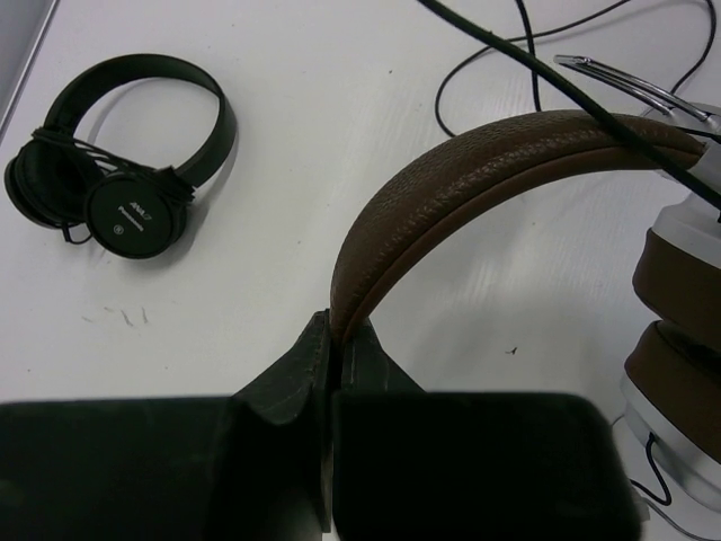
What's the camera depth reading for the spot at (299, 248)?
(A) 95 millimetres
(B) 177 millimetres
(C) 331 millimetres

(C)

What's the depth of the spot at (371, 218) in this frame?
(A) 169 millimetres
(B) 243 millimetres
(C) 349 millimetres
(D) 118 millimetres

(D)

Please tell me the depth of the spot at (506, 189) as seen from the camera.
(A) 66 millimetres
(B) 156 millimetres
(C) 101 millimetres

(C)

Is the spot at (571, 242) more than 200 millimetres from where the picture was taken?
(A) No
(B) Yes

(B)

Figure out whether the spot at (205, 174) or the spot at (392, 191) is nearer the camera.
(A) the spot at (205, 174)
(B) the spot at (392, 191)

(B)

